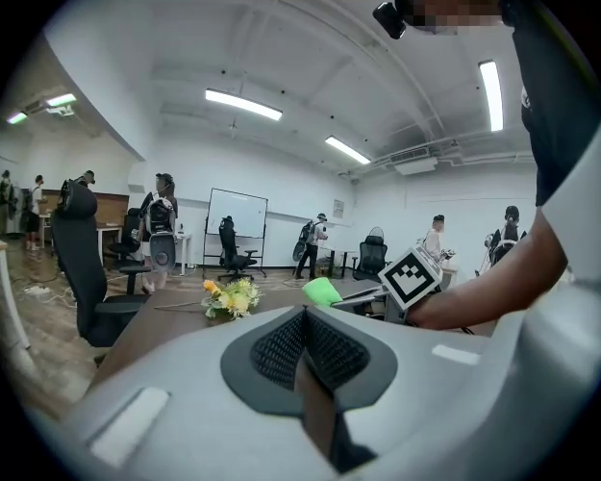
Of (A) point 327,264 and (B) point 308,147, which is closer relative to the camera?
(B) point 308,147

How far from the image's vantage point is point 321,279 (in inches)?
12.73

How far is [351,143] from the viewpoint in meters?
2.919

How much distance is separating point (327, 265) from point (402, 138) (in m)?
3.616

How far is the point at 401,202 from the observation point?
126.95 inches

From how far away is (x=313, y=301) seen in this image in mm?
287

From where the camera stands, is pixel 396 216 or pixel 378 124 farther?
pixel 396 216

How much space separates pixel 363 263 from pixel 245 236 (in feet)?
7.823

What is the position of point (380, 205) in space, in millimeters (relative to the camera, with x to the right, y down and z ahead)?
(2277, -996, 3762)

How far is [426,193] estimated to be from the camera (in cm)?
265.8

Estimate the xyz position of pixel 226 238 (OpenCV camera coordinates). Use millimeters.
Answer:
(-1156, -34, 2128)

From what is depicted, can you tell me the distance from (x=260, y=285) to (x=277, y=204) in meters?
1.934

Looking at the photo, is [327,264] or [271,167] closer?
[271,167]

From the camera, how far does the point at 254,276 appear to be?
9.438 feet

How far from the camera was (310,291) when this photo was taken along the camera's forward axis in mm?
297

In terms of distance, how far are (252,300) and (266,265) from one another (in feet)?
10.275

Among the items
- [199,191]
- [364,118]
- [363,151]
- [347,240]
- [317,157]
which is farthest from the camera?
[347,240]

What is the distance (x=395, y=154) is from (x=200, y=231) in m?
4.492

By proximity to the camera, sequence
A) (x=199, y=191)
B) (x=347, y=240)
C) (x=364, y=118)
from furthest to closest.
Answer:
(x=347, y=240) → (x=199, y=191) → (x=364, y=118)

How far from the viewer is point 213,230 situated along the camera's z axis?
101.62 inches

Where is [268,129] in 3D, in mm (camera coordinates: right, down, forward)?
(-689, -2385, 2616)

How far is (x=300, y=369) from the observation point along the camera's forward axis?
23.4cm

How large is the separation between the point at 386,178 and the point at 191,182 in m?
4.880
